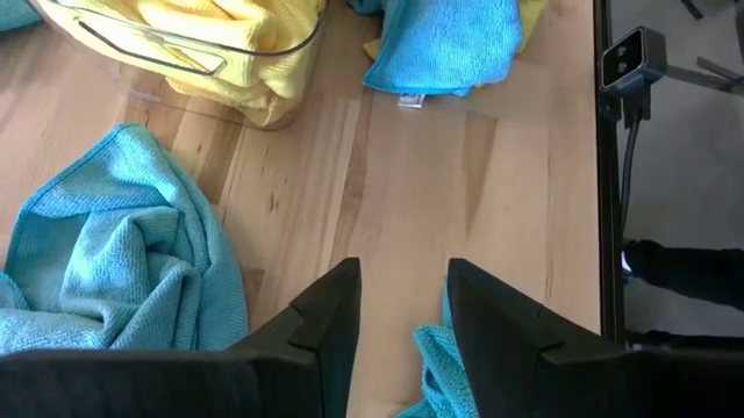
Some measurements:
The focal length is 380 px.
Prompt: How far should the end effector advance along its axis to be level with the yellow microfiber towel at (254, 83)?
Response: 15.6 cm

Prompt: Exercise: find the lateral displacement from the fingertips to the teal towel at (120, 279).
Response: left by 15.7 cm

Prompt: Robot self-check: advance 10 cm in gripper direction; still short of the light-blue towel at (450, 38)?
Response: yes

Prompt: fingertips to the teal towel at (120, 279), forward component along the approach axis only?
Response: 9.2 cm

Prompt: sideways + vertical offset from gripper axis to the light-blue towel at (450, 38)
Response: right by 5.1 cm, up by 8.4 cm

